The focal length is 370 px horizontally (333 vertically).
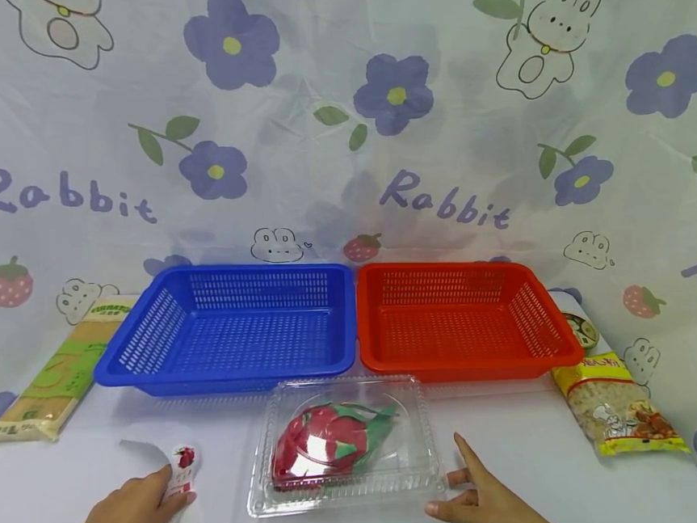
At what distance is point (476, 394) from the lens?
0.59 metres

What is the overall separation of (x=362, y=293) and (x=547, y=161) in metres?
0.40

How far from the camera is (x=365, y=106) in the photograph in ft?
1.76

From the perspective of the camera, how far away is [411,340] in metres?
0.71

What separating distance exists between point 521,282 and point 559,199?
19.6cm

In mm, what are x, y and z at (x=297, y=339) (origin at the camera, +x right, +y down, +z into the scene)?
(-92, 159, 710)

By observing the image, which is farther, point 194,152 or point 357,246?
point 357,246

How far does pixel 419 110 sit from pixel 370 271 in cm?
32.9

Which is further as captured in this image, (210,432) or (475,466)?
(210,432)

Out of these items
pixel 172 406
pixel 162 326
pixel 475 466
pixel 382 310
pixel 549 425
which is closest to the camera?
pixel 475 466

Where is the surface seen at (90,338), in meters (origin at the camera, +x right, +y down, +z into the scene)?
(-0.433, 0.145, 0.700)

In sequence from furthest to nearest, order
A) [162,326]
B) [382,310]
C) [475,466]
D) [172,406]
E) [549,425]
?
[382,310] → [162,326] → [172,406] → [549,425] → [475,466]

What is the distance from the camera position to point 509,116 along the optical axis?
1.765 ft

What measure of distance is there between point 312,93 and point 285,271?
356 mm

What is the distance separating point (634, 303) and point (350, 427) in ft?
1.79

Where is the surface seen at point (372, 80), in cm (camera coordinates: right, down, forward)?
(3.4, -28.0, 51.2)

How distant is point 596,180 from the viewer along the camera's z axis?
0.62 metres

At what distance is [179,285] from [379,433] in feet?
1.49

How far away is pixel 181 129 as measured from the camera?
1.897 ft

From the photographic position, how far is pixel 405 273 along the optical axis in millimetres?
742

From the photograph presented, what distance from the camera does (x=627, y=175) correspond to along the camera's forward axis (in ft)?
1.92

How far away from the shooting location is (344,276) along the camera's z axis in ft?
2.31

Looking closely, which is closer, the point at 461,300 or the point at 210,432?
the point at 210,432
